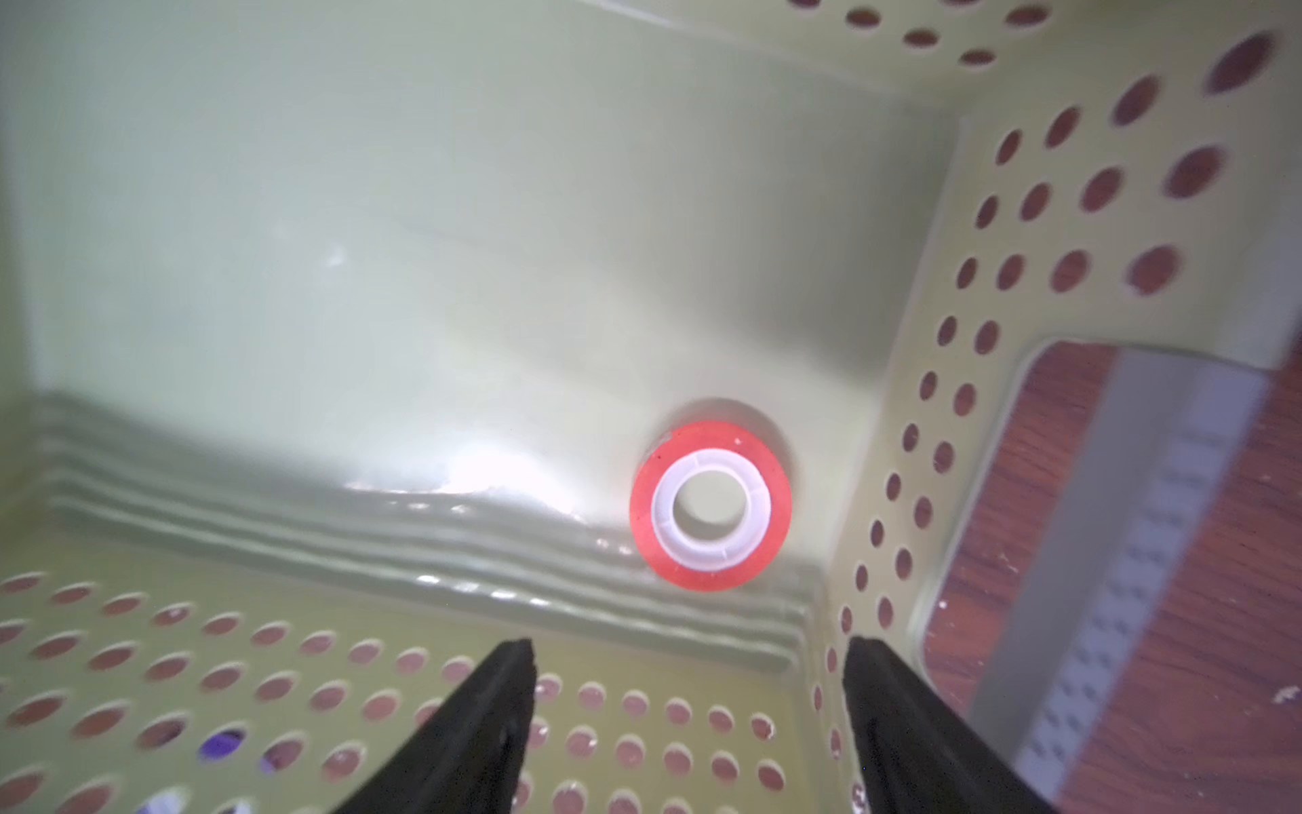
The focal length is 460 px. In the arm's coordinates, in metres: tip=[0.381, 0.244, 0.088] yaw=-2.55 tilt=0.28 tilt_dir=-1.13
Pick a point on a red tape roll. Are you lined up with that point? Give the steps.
Red tape roll: at (707, 560)
Where the gripper would land: (661, 533)
Error right in the image ≈ 0.015 m
Error up in the image ≈ -0.009 m
Image right, in the arm's axes = (cos(yaw), sin(yaw)) = (cos(-2.55), sin(-2.55)) = (-0.830, -0.558)
Image up, in the arm's axes = (-sin(yaw), cos(yaw)) = (0.558, -0.830)
Move = error right * image right + error up * image up = 0.015 * (-0.830, -0.558) + (-0.009) * (0.558, -0.830) = (-0.017, -0.001) m
Goal = tip + move = (0.381, 0.244) + (-0.017, -0.001) = (0.364, 0.243) m
Length of the move = sqrt((-0.017)^2 + (-0.001)^2) = 0.017 m
Lined up (within 0.02 m)? 0.017 < 0.02, so yes
